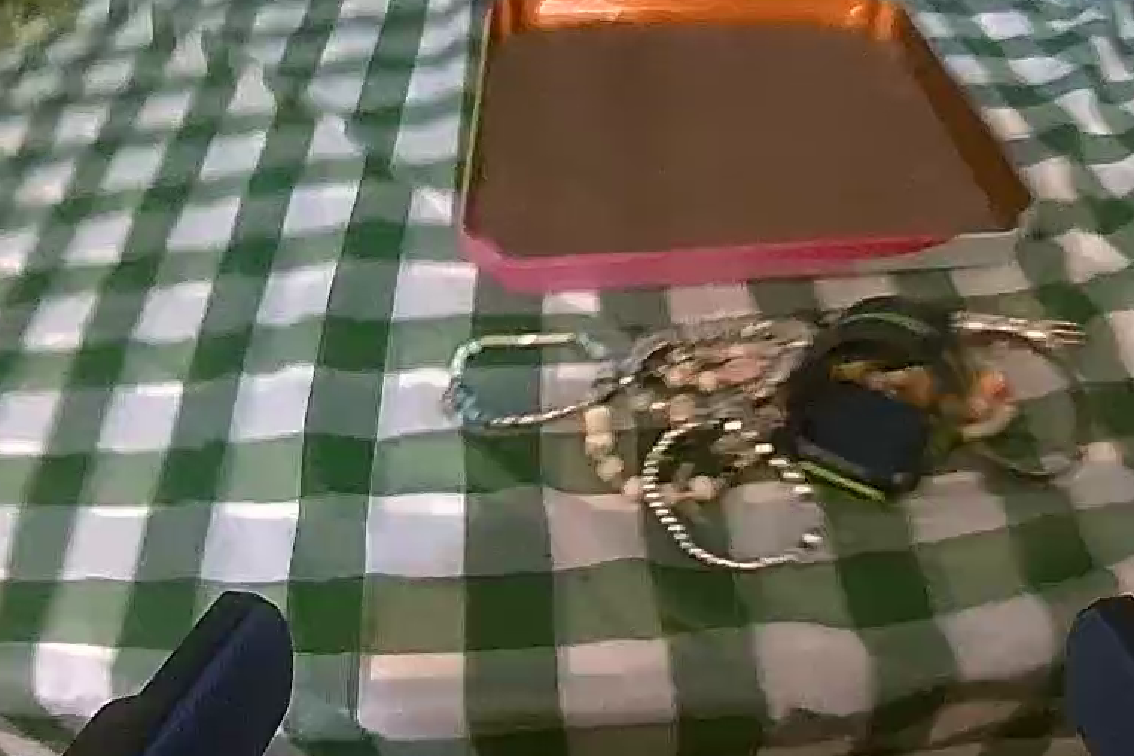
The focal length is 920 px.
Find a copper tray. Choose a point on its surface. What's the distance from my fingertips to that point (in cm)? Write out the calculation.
Where the fingertips would meet: pixel (672, 568), depth ≈ 13.1 cm
Copper tray: pixel (658, 131), depth ≈ 45.3 cm
Forward = object depth − fingertip depth = 45.3 − 13.1 = 32.2 cm
Right of the fingertips ≈ -0.8 cm
Down from the fingertips ≈ -13.4 cm
Straight-line distance = √(forward² + right² + down²) = √(32.2² + (-0.8)² + (-13.4)²) = 34.9 cm
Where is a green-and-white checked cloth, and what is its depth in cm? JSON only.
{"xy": [88, 326], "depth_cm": 33.3}
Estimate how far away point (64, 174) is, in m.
0.412
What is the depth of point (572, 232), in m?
0.389
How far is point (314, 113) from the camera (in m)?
0.450
